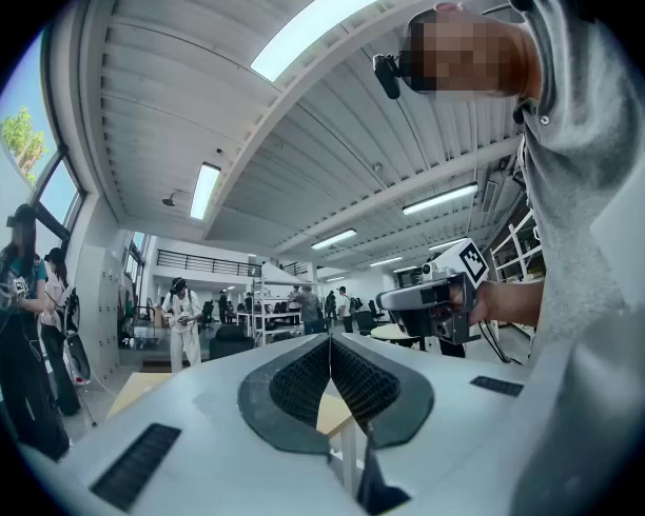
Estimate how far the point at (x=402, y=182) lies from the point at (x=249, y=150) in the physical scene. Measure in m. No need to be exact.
2.11 m
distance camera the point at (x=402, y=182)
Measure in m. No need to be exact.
2.14 m
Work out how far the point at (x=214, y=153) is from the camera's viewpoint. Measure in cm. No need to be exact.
141 cm
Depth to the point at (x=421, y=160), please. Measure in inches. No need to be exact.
68 in
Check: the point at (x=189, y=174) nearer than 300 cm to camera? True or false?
True
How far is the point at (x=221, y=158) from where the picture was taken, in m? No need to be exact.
1.50 m
